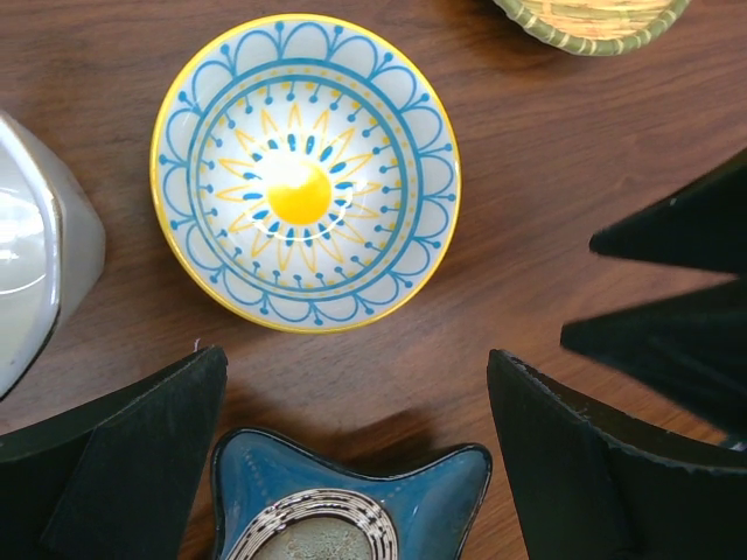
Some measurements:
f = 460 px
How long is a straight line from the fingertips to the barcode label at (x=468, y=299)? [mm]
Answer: I don't see the barcode label anywhere in the frame.
Locate a small bowl and estimate the distance from the camera (mm).
Answer: (x=306, y=173), 215 mm
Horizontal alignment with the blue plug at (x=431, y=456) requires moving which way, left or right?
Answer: The camera can't see the blue plug from here.
